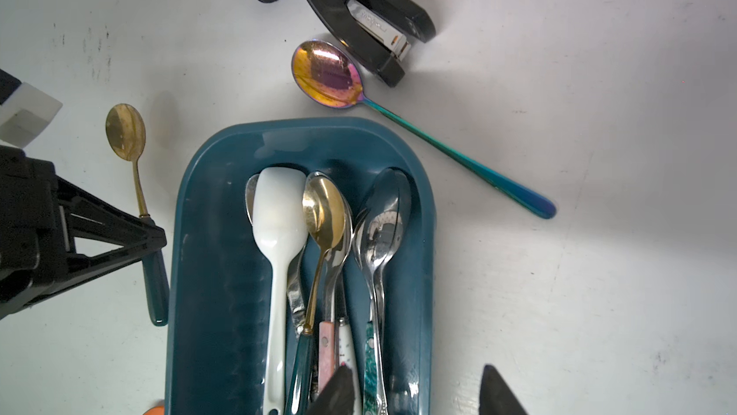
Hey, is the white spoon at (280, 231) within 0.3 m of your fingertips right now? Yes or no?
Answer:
yes
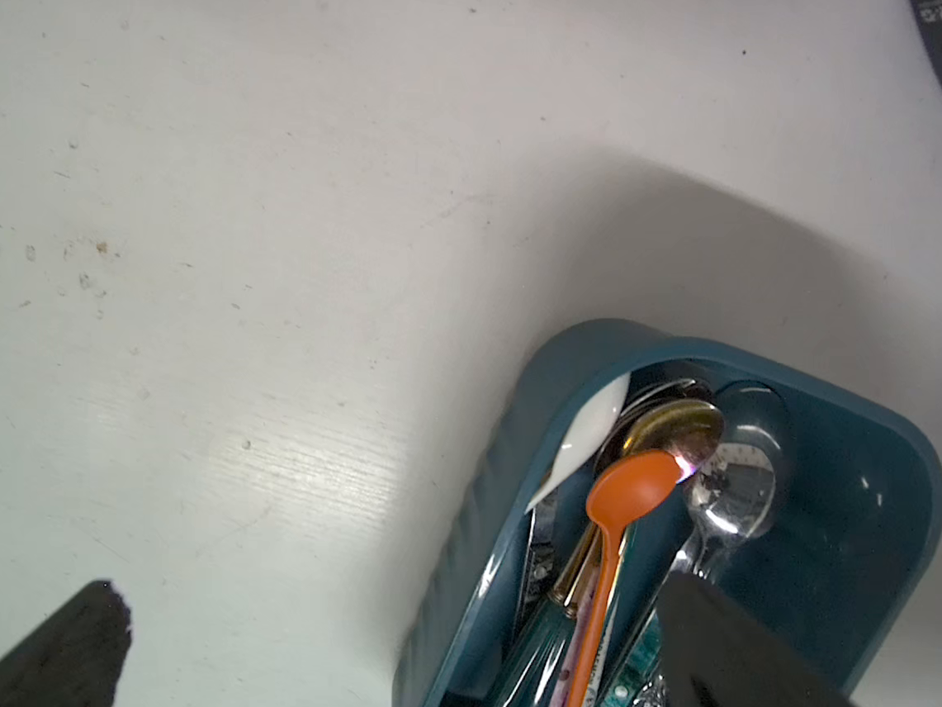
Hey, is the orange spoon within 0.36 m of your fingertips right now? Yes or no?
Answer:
yes
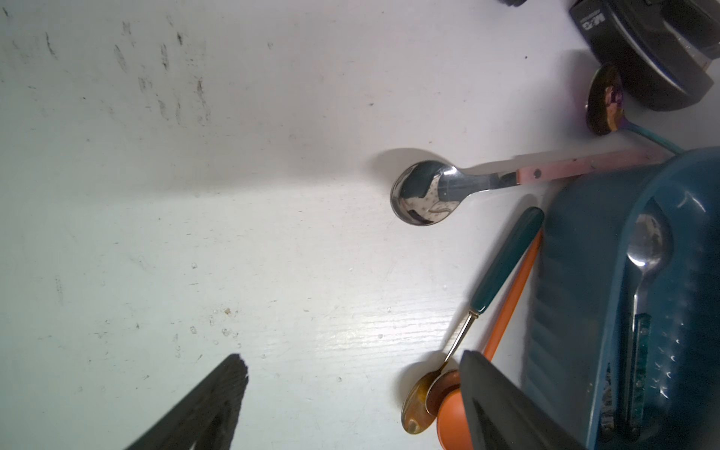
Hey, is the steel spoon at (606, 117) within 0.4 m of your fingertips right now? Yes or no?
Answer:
yes
